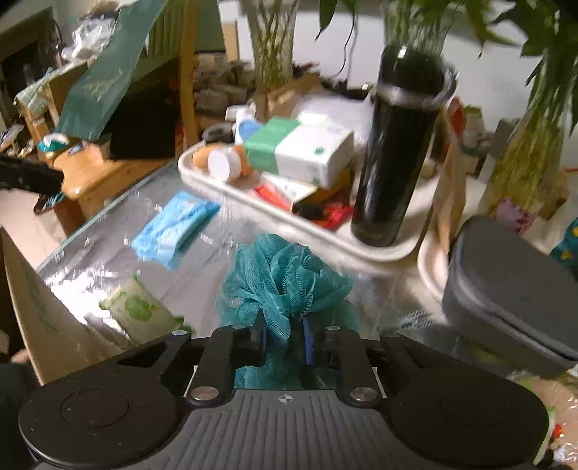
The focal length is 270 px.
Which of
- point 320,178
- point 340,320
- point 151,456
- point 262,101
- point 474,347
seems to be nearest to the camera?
point 151,456

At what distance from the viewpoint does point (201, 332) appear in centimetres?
27.1

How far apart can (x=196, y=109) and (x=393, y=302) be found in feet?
2.89

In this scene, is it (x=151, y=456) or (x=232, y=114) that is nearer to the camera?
(x=151, y=456)

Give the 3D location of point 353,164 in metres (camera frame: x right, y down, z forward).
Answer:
(0.096, -0.123, 0.363)

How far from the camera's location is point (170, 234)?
0.34 meters

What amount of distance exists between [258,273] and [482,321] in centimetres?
21.0

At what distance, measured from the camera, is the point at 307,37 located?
0.80 meters

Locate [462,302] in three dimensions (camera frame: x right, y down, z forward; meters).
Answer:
(0.162, 0.047, 0.209)

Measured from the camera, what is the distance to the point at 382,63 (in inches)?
7.54

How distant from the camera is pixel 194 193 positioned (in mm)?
422

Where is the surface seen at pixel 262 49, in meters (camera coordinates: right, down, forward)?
(-0.044, -0.371, 0.397)

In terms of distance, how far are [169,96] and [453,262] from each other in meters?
0.77

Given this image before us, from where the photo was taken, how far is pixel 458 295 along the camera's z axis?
0.21 meters

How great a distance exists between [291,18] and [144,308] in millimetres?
510

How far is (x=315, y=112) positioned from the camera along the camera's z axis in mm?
417

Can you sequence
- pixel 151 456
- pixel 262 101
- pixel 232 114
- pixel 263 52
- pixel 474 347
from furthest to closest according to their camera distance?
pixel 232 114 > pixel 262 101 > pixel 263 52 > pixel 474 347 > pixel 151 456

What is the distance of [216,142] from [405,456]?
50.4 centimetres

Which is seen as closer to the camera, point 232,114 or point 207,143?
point 207,143

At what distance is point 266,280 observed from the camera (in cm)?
14.0

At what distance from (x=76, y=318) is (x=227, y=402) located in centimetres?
32.5

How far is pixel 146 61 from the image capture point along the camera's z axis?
48.8 cm

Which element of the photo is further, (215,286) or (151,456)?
(215,286)
